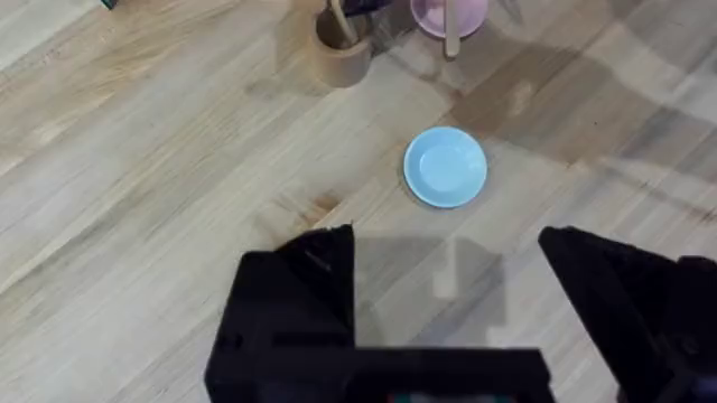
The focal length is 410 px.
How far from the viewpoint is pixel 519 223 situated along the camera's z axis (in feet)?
1.285

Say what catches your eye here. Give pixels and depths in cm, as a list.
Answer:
- utensil (452, 28): 41.1 cm
- container (340, 55): 35.5 cm

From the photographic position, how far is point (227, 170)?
0.393 meters

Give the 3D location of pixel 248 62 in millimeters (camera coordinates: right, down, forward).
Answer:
(-108, -145, 412)

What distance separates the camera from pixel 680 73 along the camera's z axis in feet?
1.386

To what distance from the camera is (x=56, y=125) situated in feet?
1.298

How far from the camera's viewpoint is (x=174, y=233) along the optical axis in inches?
15.01

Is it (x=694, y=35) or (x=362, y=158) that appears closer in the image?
(x=362, y=158)

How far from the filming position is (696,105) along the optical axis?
41.7 cm

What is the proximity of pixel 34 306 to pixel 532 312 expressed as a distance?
0.453 m

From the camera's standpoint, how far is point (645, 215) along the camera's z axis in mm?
396

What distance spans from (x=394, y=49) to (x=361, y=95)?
0.061 metres

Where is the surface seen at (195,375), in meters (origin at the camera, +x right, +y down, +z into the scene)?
(-0.141, 0.150, 0.361)

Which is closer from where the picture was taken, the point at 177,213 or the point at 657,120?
the point at 177,213

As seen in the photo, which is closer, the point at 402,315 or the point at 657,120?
the point at 402,315

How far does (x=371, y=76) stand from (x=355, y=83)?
0.059 feet

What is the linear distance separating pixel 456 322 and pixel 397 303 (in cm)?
5.7

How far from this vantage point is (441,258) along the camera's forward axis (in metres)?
0.384
